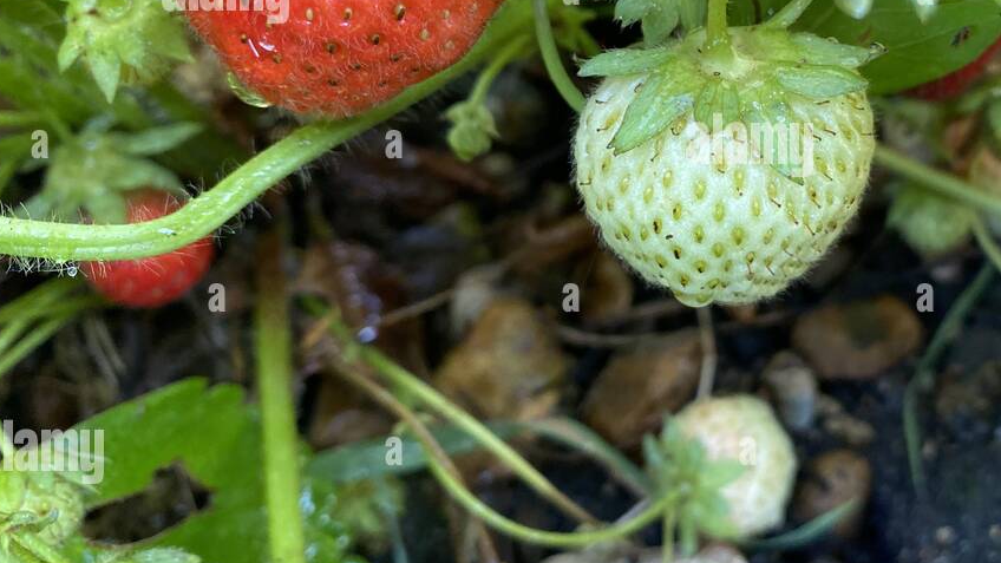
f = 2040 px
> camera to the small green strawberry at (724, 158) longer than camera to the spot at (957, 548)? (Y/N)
N
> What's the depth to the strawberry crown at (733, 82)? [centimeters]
About 18.1 cm
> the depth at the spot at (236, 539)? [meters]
About 0.234 m
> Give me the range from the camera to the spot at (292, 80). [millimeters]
About 184 mm
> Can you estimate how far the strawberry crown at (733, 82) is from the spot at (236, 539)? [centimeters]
About 9.3 cm
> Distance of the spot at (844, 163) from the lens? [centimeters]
About 18.5 cm
